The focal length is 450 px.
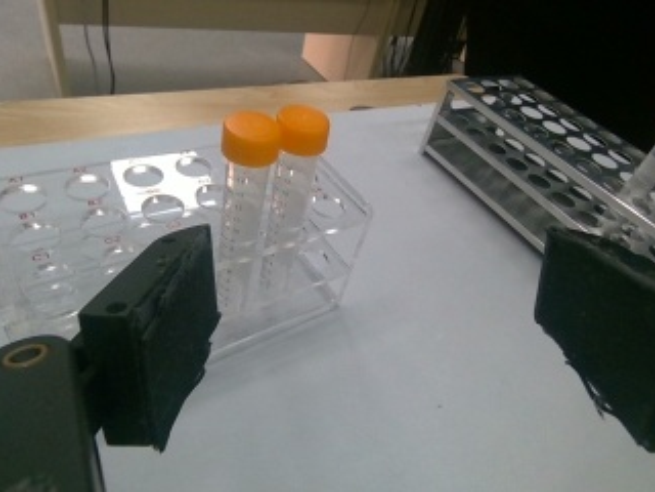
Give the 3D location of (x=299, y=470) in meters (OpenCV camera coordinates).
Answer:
(-0.012, 0.098, 0.194)

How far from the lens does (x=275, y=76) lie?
6.747 ft

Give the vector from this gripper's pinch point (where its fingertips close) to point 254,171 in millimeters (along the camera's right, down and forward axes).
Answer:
(-37, -29, 49)

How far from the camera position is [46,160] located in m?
0.30

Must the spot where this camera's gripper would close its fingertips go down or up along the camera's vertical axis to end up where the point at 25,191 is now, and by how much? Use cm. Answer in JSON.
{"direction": "up", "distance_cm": 2.4}

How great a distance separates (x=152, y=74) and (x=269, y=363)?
1.90 meters

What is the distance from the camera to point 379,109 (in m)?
0.47

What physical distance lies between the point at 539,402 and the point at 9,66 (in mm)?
2077

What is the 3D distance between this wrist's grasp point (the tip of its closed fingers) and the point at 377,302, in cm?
16.8

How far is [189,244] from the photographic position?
3.30 inches

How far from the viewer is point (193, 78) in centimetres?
187.5

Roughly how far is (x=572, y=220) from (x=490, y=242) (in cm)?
5.9

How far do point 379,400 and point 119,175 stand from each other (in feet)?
0.54

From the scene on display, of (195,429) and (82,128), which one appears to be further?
(82,128)

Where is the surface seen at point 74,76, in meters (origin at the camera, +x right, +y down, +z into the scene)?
(-0.898, -0.600, 1.575)

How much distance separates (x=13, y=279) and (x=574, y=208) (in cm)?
33.4

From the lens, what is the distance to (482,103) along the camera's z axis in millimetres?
351

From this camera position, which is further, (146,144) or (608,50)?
(608,50)

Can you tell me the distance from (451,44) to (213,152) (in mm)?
1448

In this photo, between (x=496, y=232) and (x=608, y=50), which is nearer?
(x=496, y=232)

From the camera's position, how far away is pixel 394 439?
213mm

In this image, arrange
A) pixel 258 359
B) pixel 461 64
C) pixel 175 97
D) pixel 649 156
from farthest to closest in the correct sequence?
pixel 461 64 → pixel 175 97 → pixel 649 156 → pixel 258 359

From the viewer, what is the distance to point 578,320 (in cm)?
8.5

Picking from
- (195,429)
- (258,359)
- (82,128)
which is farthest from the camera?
(82,128)

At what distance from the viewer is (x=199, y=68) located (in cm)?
196.2

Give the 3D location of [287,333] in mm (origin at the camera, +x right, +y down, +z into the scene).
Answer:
(-22, 48, 245)

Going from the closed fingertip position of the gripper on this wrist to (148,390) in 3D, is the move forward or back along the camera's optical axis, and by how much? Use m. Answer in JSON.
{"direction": "back", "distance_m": 0.046}
